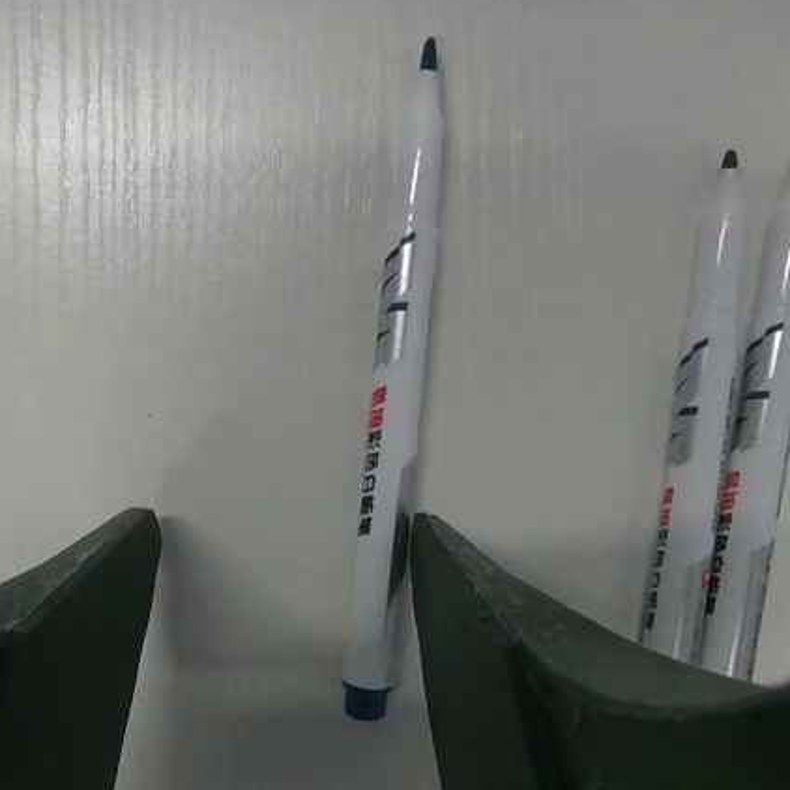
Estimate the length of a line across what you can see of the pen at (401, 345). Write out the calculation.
True span ≈ 13.8 cm
Opposite edges: (368, 720), (429, 39)
Apparent span = √((429 - 368)² + (720 - 39)²) = 684 px
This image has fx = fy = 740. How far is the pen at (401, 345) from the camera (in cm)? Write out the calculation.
Depth = focal length · true span / apparent span = 740 · 13.8 / 684 = 14.9 cm
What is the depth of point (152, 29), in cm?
14.3
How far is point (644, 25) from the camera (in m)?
0.140
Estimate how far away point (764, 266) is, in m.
0.142
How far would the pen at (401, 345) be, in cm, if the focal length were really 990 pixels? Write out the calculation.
Depth = focal length · true span / apparent span = 990 · 13.8 / 684 = 20.0 cm
